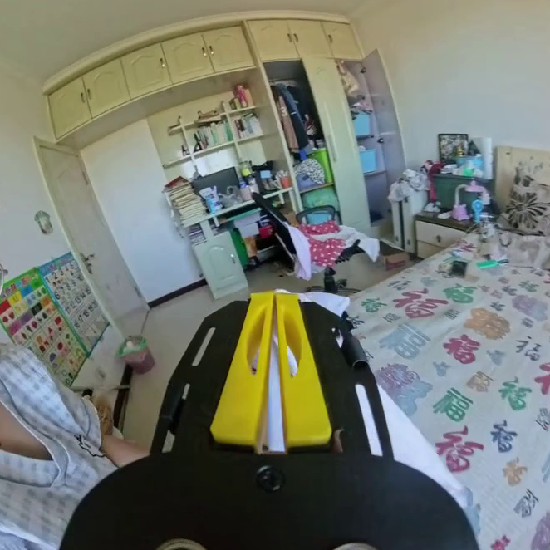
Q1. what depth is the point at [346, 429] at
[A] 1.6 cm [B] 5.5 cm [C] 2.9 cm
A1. B

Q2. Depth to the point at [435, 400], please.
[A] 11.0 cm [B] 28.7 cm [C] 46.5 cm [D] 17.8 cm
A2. C

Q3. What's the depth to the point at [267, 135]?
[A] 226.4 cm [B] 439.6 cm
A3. A

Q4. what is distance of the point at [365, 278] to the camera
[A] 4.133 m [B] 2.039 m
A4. B

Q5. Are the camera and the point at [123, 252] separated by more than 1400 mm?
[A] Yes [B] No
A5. A

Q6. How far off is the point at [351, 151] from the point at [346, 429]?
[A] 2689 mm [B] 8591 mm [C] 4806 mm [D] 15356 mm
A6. A

